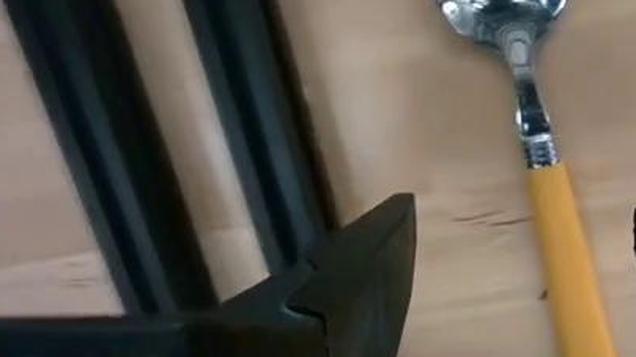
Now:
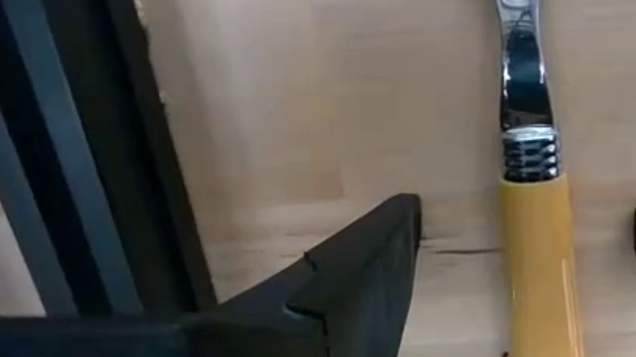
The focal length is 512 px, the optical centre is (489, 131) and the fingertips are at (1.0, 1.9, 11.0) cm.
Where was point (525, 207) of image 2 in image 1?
[541, 185]
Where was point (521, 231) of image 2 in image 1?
[543, 198]
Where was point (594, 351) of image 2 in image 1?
[608, 286]
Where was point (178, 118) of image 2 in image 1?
[329, 155]
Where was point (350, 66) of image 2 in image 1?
[426, 111]
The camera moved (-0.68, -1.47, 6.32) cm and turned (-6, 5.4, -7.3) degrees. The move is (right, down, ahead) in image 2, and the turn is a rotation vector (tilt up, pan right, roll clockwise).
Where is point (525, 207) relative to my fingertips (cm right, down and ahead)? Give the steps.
In image 1: (541, 185)
Lens distortion: small
Corrected for the turn = (541, 185) rotated by (6, -5.4, 7.3) degrees = (489, 134)
Parallax in y = 134 − 207 = -73 px
Pixels from centre = 134 − 131 = 3 px
Depth = (focal length × move down − pixels from centre × move ahead) ÷ parallax = (512 × (-1.47) − 3 × 6.32) ÷ (-73) = (-752.64 − 18.96) ÷ (-73) = -771.6 ÷ (-73) = 10.6 cm
Right of the camera = (x − centre x) × depth ÷ focal length = (525 − 489) × 10.6 ÷ 512 = 0.7 cm
Down from the camera = (y − centre y) × depth ÷ focal length = (207 − 131) × 10.6 ÷ 512 = 1.6 cm
Offset = (right, down, depth) − fingertips = (0.7, 1.6, 10.6) − (1.0, 1.9, 11.0) = (-0.3, -0.3, -0.4) cm
Between the fingers? yes
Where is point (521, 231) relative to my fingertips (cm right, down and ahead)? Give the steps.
In image 1: (543, 198)
Lens distortion: small
Corrected for the turn = (543, 198) rotated by (6, -5.4, 7.3) degrees = (489, 147)
Parallax in y = 147 − 231 = -84 px
Pixels from centre = 147 − 131 = 16 px
Depth = (focal length × move down − pixels from centre × move ahead) ÷ parallax = (512 × (-1.47) − 16 × 6.32) ÷ (-84) = (-752.64 − 101.12) ÷ (-84) = -853.76 ÷ (-84) = 10.2 cm
Right of the camera = (x − centre x) × depth ÷ focal length = (521 − 489) × 10.2 ÷ 512 = 0.6 cm
Down from the camera = (y − centre y) × depth ÷ focal length = (231 − 131) × 10.2 ÷ 512 = 2.0 cm
Offset = (right, down, depth) − fingertips = (0.6, 2.0, 10.2) − (1.0, 1.9, 11.0) = (-0.4, 0.1, -0.8) cm
Between the fingers? yes
